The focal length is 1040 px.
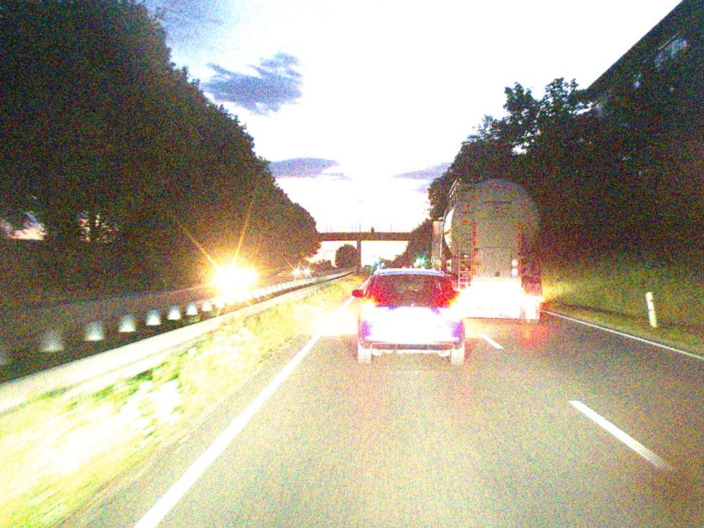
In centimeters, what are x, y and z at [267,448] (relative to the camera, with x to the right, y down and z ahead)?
(-71, 148, 879)

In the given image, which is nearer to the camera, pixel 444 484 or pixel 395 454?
pixel 444 484

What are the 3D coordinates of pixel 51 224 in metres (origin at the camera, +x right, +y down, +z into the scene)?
(-14.67, -1.83, 51.75)

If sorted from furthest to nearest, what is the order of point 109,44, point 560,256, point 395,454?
point 560,256 > point 109,44 > point 395,454

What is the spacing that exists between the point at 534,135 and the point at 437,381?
51.8 meters

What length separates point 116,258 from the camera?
68.1 metres

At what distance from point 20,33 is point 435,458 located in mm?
37935

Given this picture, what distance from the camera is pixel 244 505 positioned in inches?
266

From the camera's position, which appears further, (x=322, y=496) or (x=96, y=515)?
(x=322, y=496)

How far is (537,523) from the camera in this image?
627 cm

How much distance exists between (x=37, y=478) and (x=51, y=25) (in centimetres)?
4338

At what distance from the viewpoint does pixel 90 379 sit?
8975 millimetres

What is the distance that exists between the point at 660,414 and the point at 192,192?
65586 mm

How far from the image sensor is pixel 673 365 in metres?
16.4

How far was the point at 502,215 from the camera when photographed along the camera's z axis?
27709mm

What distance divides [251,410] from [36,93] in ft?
111

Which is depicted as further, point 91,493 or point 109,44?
point 109,44

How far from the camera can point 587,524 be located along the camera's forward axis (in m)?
6.25

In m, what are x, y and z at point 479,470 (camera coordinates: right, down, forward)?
(0.96, 1.49, 7.83)

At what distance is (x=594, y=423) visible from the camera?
10.2 meters

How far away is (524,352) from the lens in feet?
60.6

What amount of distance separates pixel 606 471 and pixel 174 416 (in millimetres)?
3774

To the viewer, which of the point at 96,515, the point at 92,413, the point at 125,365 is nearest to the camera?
the point at 96,515
